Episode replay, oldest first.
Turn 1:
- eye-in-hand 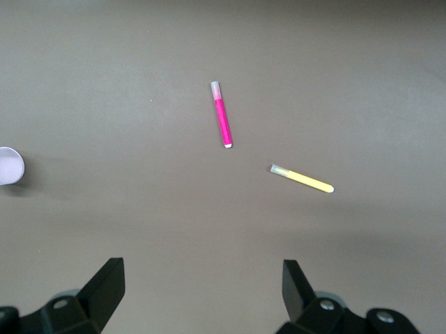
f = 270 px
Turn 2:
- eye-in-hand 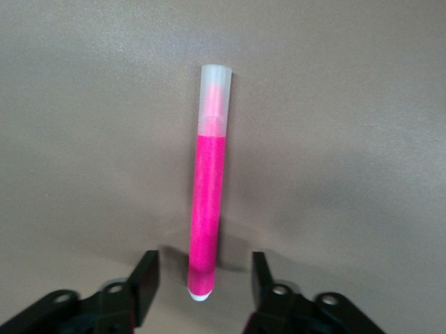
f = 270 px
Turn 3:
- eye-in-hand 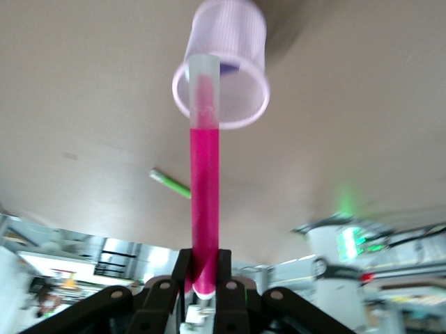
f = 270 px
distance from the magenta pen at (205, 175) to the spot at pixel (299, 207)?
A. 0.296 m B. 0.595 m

B

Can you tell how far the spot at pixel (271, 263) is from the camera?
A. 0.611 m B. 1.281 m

B

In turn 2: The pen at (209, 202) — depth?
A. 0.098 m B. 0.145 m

B

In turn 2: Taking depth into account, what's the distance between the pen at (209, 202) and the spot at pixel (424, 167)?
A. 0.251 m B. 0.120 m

B

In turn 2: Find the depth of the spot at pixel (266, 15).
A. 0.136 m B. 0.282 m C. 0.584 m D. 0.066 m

A

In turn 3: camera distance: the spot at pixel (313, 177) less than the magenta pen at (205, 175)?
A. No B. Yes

A

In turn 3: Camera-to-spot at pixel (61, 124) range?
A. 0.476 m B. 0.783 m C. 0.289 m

A

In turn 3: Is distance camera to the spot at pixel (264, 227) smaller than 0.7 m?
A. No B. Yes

A

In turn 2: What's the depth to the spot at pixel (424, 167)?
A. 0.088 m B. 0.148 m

B

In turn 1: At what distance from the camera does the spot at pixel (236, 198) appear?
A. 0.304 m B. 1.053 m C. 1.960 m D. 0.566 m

D

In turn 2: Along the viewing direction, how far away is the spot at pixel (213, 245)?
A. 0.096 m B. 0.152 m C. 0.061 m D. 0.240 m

B

